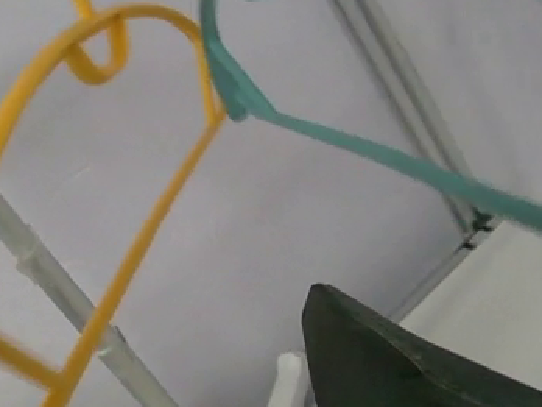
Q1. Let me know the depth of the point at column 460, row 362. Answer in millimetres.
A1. Roughly 107 mm.

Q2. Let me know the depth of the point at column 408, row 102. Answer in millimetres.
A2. Roughly 765 mm.

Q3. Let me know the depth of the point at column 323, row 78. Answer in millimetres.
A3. Roughly 733 mm.

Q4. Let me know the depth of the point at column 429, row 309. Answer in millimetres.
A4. Roughly 738 mm.

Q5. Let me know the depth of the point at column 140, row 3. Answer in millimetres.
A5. Roughly 623 mm.

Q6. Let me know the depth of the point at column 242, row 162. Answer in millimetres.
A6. Roughly 705 mm.

